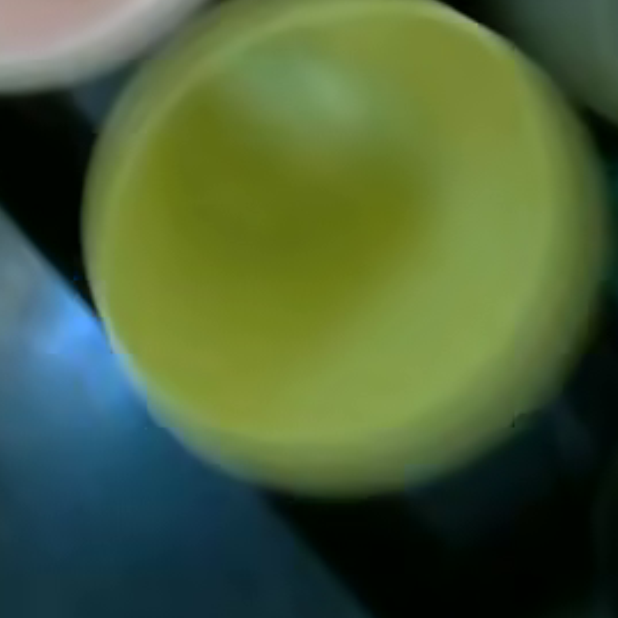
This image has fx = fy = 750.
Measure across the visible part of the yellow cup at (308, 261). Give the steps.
Real size ≈ 8.5 cm
Endpoints: (144, 388), (546, 79)
Size in pixels = √((546 - 144)² + (388 - 79)²) = 507 px
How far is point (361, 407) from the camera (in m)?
0.13
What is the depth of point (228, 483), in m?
0.23
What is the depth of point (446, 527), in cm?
24.0
